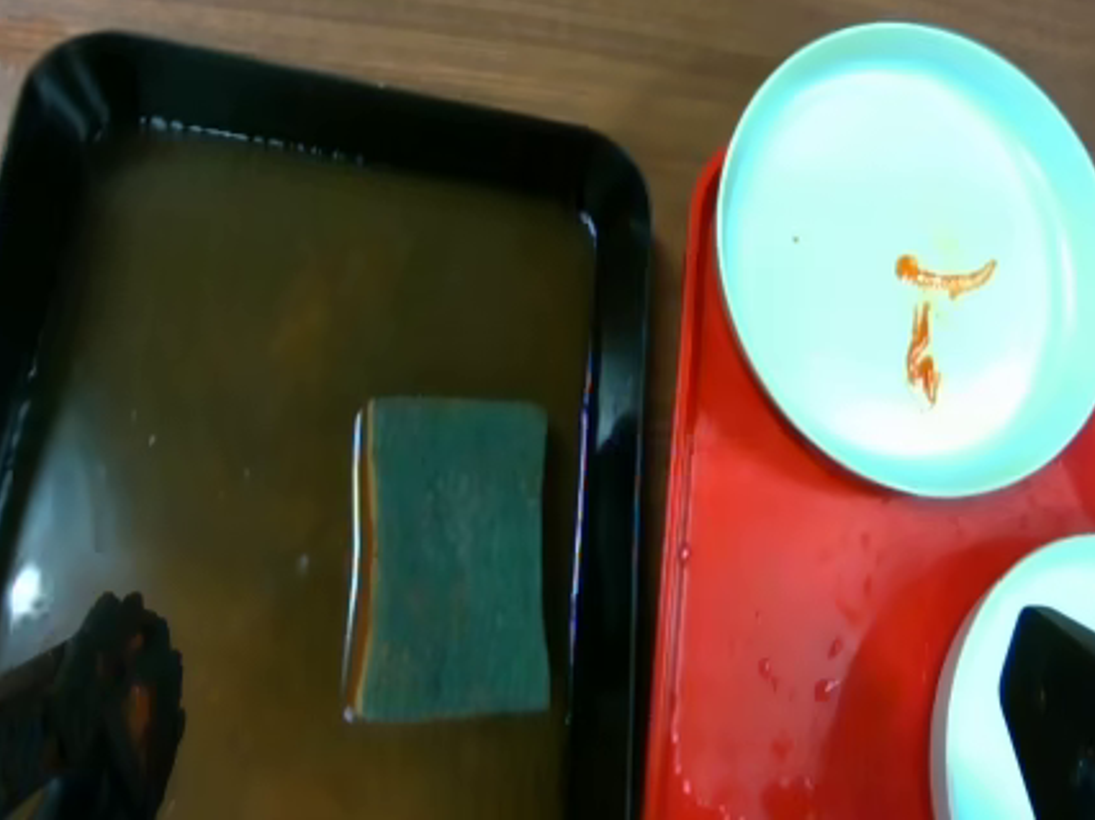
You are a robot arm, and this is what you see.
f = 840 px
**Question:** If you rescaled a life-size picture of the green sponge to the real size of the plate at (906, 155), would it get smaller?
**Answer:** No.

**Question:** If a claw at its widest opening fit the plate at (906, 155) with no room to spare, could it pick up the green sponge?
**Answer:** Yes.

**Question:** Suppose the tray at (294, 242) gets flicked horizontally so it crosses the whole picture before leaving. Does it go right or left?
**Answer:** Right.

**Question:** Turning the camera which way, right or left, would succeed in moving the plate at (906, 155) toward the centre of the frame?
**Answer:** Right.

